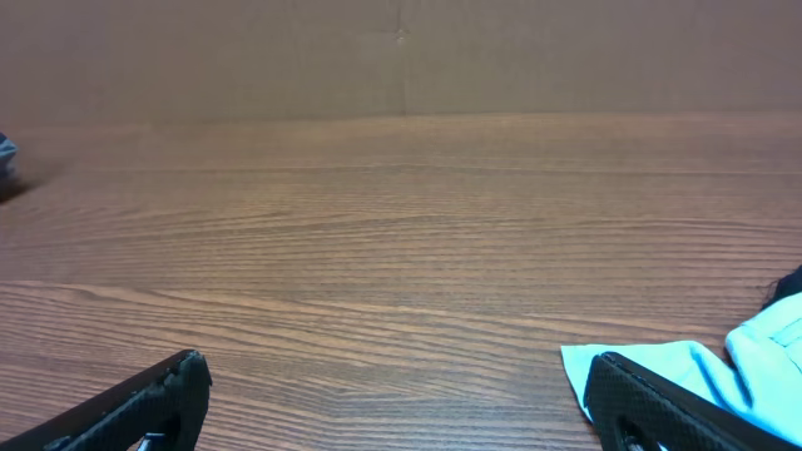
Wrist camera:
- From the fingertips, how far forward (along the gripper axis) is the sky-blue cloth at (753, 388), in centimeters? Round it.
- It's 10 centimeters.
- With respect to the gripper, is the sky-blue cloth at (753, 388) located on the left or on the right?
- right
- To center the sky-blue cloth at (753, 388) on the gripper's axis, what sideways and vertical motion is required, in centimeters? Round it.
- The gripper should go 20 centimeters to the right and 11 centimeters down.
